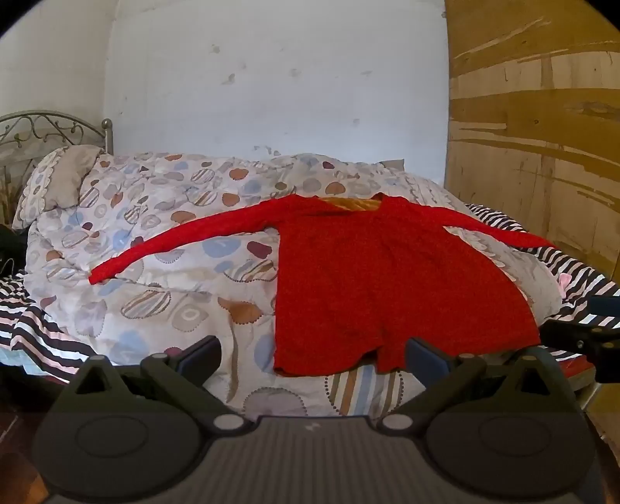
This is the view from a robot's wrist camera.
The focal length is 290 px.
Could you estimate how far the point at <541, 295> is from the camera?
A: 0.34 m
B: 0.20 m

A

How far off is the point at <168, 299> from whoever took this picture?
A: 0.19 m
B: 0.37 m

B

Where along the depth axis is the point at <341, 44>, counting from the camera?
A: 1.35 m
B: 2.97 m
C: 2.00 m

A

